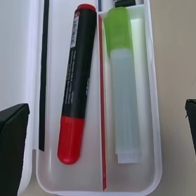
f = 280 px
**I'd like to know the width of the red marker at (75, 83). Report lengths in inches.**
0.7 inches.

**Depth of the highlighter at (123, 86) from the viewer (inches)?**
7.9 inches.

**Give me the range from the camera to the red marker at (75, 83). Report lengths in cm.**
20.7 centimeters.

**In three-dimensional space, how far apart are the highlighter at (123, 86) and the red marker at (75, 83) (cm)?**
3.6 centimeters.

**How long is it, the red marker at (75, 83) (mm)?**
126 millimeters.

